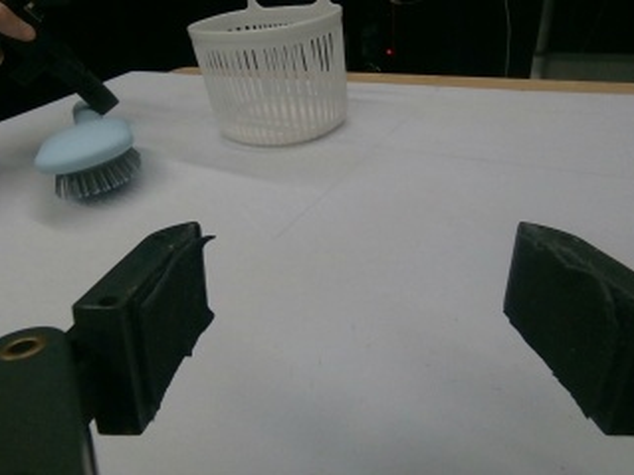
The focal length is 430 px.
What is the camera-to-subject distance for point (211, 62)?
0.340 m

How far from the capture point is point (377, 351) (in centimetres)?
18.2

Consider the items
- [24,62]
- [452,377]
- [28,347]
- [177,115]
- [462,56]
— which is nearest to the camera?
[28,347]

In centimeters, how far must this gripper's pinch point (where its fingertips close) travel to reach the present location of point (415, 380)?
8.0

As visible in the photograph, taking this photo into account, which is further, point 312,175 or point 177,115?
point 177,115

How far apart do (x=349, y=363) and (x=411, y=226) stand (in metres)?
0.100

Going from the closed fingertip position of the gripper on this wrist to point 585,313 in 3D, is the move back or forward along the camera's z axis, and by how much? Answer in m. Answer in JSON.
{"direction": "back", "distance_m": 0.039}

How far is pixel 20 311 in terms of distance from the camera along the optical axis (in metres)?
0.233

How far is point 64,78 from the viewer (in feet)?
1.299

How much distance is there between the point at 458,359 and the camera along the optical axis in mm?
173

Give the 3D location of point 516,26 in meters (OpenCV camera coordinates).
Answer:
(0.664, -0.704, 1.417)

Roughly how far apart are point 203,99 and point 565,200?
40.6 centimetres

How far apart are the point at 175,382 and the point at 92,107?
14.03 inches

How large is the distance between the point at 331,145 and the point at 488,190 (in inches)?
5.36

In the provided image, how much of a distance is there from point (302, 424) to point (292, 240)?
4.57 inches

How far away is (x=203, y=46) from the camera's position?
33.8cm

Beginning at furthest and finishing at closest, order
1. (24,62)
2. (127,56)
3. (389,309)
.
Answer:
(127,56)
(24,62)
(389,309)

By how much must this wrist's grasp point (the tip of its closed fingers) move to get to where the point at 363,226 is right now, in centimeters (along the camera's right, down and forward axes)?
(1.7, -1.3, 14.3)

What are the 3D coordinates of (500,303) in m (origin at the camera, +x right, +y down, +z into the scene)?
(0.083, 0.030, 0.193)

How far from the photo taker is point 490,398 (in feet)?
0.516

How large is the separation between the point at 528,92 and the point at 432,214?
22.5 centimetres

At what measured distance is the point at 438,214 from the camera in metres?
0.255

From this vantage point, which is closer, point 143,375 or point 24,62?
point 143,375

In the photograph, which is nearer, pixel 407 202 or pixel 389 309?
pixel 389 309

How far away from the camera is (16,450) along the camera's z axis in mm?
45

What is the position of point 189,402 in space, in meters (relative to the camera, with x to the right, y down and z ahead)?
(-0.051, 0.066, 0.173)

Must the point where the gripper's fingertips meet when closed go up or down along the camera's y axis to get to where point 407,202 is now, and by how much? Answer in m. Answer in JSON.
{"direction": "up", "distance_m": 0.028}
